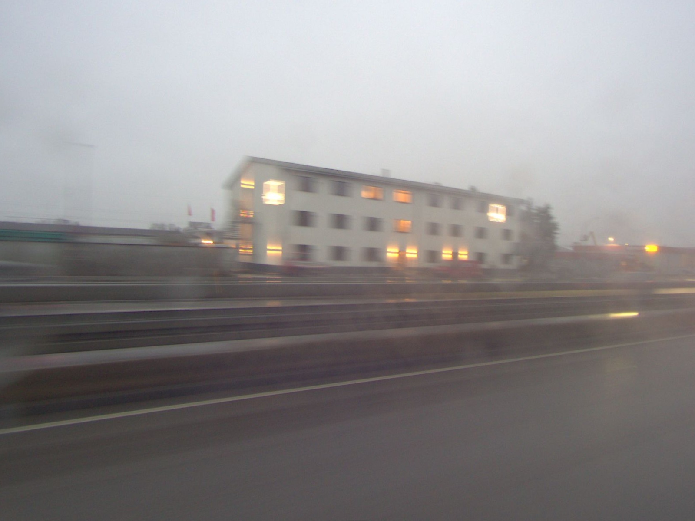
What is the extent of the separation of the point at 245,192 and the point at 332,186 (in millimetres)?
10671

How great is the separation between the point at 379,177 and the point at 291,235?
35.9 ft

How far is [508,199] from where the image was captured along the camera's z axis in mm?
52633

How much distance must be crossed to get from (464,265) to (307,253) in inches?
543

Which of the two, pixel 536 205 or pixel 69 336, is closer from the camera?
pixel 69 336

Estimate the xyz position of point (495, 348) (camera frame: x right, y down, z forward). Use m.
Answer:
(2.64, 1.52, 7.54)

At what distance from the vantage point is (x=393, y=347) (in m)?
7.00

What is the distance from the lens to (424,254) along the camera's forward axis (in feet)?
149

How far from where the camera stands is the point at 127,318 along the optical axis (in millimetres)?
5218

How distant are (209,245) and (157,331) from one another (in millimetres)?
25824

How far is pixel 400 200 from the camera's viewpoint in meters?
43.6

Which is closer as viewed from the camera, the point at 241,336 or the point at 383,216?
the point at 241,336

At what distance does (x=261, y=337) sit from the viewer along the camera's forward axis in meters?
6.32

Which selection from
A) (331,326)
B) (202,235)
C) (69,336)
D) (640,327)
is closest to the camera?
(69,336)

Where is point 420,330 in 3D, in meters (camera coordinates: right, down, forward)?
(1.45, 1.33, 8.46)

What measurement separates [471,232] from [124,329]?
156 ft

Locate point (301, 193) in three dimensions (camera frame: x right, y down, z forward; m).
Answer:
(-4.05, -5.67, 37.78)

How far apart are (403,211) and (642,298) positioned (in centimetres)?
3346

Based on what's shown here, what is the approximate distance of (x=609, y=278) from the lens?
1049cm

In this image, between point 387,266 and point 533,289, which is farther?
point 387,266

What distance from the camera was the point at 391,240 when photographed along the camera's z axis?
43141 millimetres

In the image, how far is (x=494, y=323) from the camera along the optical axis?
31.3 feet

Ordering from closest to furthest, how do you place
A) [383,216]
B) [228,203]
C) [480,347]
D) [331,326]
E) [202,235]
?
[331,326], [480,347], [202,235], [383,216], [228,203]
